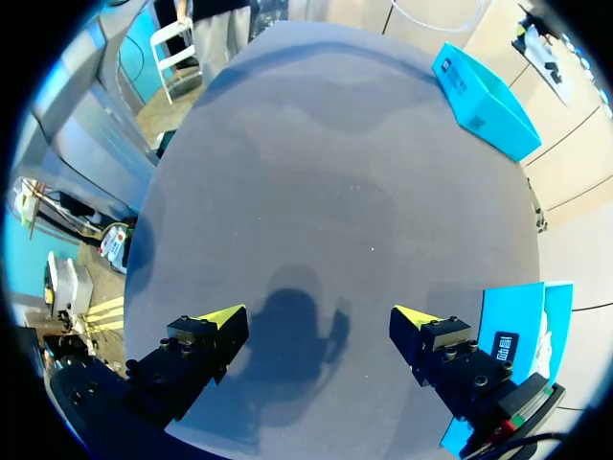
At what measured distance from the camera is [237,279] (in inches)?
9.76

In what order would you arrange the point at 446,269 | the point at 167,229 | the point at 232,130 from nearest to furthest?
the point at 167,229
the point at 446,269
the point at 232,130

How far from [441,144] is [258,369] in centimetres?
52.8

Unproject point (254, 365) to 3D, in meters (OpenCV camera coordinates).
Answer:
(-0.089, 0.176, 0.222)

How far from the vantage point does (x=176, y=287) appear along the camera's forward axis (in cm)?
23.3

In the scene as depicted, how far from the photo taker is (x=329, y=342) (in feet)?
0.79

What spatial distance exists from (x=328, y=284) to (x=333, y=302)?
0.084ft

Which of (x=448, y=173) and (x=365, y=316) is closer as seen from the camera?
(x=365, y=316)

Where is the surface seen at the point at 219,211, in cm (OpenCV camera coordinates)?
(-14.6, -3.6, 26.7)

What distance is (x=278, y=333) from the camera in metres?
0.24

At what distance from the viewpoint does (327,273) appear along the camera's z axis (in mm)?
262

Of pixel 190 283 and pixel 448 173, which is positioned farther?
pixel 448 173

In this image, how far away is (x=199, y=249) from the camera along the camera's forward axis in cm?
25.1

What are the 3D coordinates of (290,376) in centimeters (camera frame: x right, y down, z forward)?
(-4.0, 19.0, 22.3)

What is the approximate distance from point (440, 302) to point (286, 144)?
35.5 cm

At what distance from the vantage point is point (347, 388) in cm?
22.4

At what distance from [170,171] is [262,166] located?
0.595 feet

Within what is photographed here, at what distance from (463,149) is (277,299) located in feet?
1.62

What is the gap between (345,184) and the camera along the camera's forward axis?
29.6 cm

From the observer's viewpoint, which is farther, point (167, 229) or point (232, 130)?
point (232, 130)

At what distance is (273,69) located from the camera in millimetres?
361

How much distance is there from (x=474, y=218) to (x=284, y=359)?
0.41 meters

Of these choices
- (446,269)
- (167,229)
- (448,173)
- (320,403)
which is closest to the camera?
(320,403)
